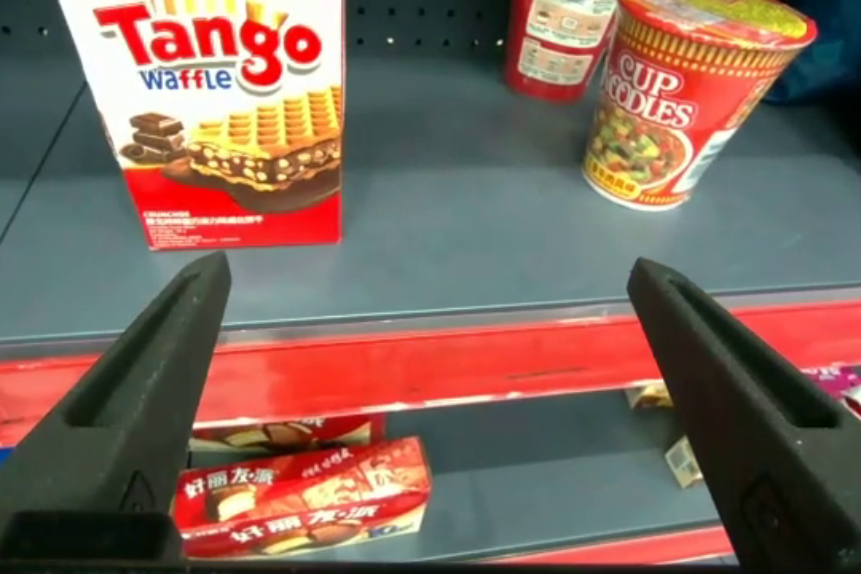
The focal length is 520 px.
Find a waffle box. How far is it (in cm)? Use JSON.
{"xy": [216, 118], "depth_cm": 23.1}
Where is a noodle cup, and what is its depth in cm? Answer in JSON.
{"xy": [686, 96], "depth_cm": 26.9}
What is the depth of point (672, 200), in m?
0.325
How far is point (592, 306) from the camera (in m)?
0.267
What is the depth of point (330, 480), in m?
0.537
